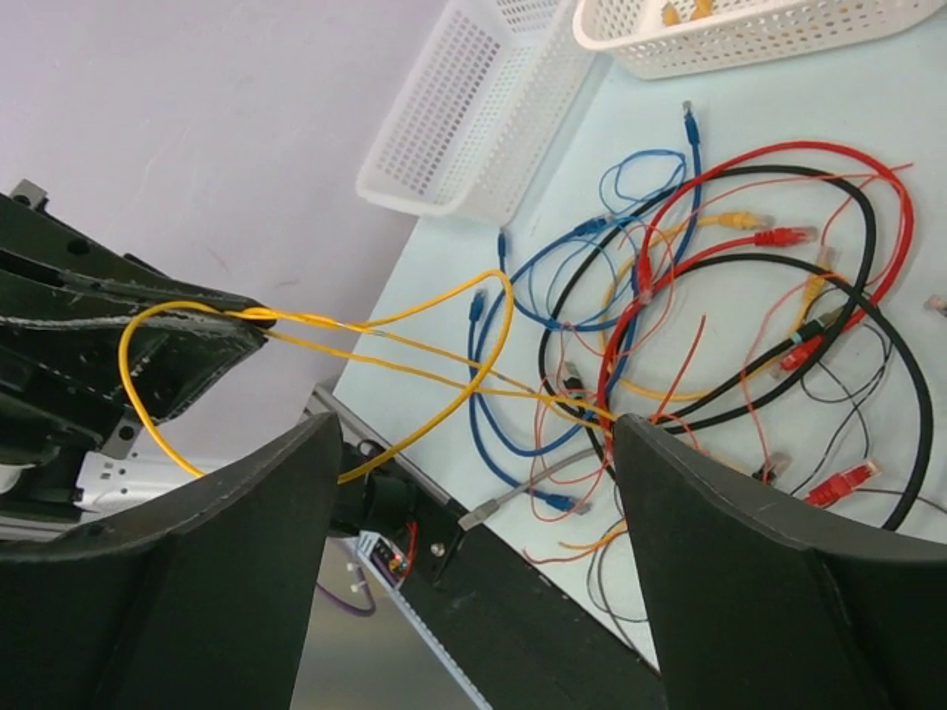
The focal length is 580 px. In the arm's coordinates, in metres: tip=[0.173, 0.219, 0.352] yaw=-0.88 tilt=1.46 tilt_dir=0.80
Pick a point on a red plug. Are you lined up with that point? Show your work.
Red plug: at (839, 484)
Where the gripper would land if lowered straight down: (846, 577)
Offset right in the image ≈ 0.019 m
Offset up in the image ≈ 0.049 m
Image right, in the arm's axes = (cos(yaw), sin(yaw)) = (cos(-0.88), sin(-0.88)) = (0.637, -0.771)
Image up, in the arm's axes = (-sin(yaw), cos(yaw)) = (0.771, 0.637)
Move = offset right · image right + offset up · image up = 0.019 · (0.637, -0.771) + 0.049 · (0.771, 0.637) = (0.050, 0.017) m
Target = tip + move = (0.173, 0.219) + (0.050, 0.017) = (0.223, 0.236) m
Distance to move = √(0.050² + 0.017²) = 0.053 m
Lined up (within 0.02 m)? 0.053 ≥ 0.02, so no
